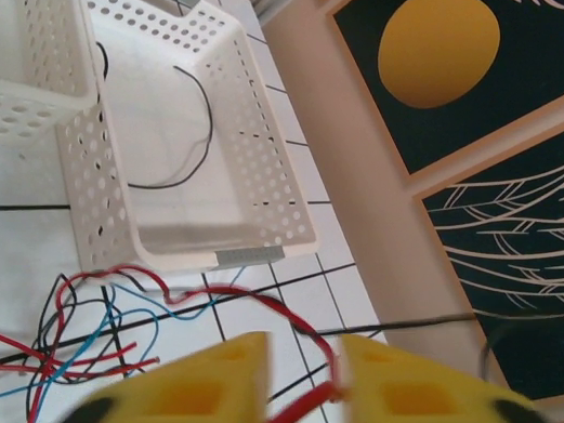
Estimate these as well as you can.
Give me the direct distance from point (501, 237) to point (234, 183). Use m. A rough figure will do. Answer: 0.37 m
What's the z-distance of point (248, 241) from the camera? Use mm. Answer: 466 mm
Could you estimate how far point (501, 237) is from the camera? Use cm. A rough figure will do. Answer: 58 cm
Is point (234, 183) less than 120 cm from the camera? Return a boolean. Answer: true
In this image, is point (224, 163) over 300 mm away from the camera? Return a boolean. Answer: true
